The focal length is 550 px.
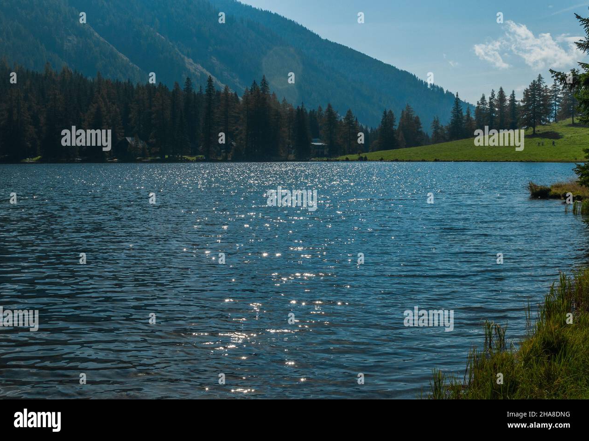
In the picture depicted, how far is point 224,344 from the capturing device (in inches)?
556

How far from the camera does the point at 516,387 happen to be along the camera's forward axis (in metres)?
10.2

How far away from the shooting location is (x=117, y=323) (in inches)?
621

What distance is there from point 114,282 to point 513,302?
46.9 ft

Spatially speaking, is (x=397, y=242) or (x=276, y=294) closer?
(x=276, y=294)

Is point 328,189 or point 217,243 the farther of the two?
point 328,189

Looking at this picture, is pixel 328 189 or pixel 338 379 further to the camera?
pixel 328 189

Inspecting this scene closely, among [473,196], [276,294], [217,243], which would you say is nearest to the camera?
[276,294]

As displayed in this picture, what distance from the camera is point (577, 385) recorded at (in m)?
9.88

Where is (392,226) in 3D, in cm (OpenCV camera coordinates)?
(666, 44, 3716)

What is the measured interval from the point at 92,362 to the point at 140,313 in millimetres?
3943

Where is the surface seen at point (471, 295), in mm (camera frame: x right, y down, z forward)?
(6066, 2595, 18841)

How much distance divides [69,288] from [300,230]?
59.5 feet

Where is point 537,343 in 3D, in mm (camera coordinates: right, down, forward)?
(5214, 2637, 11782)

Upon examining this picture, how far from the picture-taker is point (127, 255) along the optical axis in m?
26.2

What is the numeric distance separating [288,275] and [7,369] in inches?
467

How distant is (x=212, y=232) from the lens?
34414 millimetres

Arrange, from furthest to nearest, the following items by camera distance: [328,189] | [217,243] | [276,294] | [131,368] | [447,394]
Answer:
[328,189] > [217,243] > [276,294] > [131,368] > [447,394]

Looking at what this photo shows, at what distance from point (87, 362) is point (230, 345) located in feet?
11.3

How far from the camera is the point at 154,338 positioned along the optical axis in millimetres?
14483

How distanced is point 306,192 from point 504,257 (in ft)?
141

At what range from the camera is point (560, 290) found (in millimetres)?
17023

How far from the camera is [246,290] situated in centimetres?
1982
